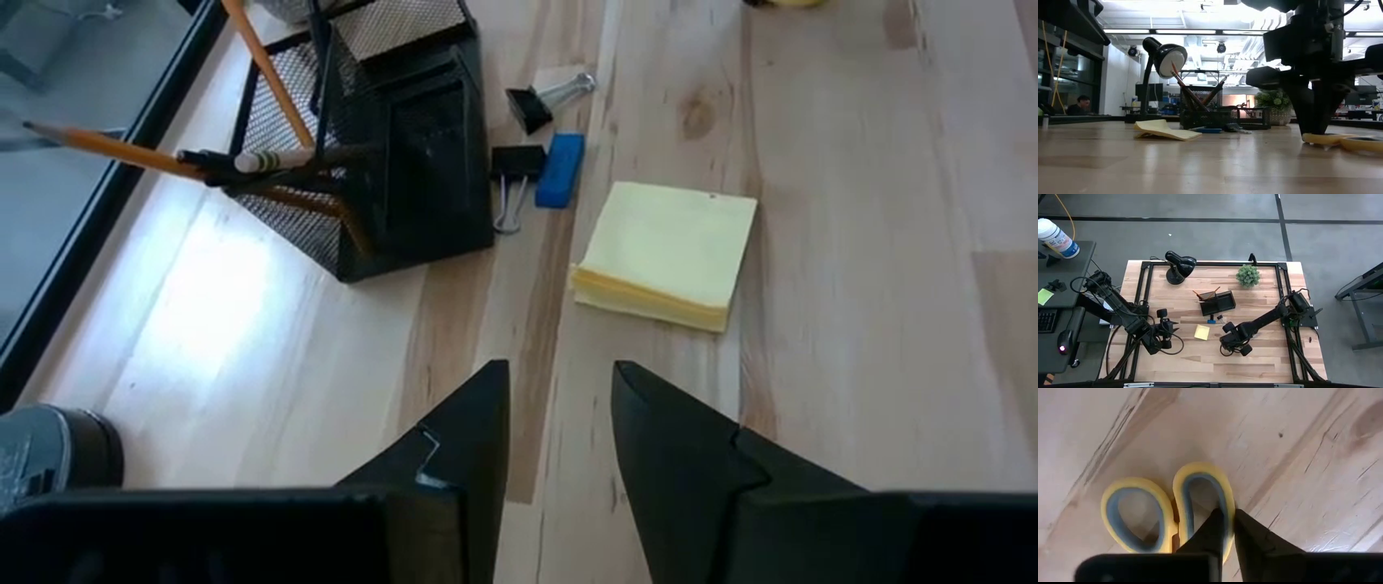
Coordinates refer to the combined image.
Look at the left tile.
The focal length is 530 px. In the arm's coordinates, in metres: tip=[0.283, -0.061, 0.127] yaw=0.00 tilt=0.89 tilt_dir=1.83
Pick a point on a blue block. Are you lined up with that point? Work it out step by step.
Blue block: pixel (558, 168)
Going straight down, the gripper lands at: (650, 489)
Error right in the image ~ -0.031 m
Error up in the image ~ 0.183 m
Image right, in the arm's axes = (cos(yaw), sin(yaw)) = (cos(0.00), sin(0.00)) = (1.000, 0.000)
Image up, in the arm's axes = (-sin(yaw), cos(yaw)) = (0.000, 1.000)
Move = error right * image right + error up * image up = -0.031 * (1.000, 0.000) + 0.183 * (0.000, 1.000) = (-0.031, 0.183) m
New position = tip + move = (0.283, -0.061) + (-0.031, 0.183) = (0.252, 0.122) m
Distance to move = sqrt((-0.031)**2 + 0.183**2) = 0.186 m
Lined up (within 0.02 m)? 0.186 >= 0.02, so no
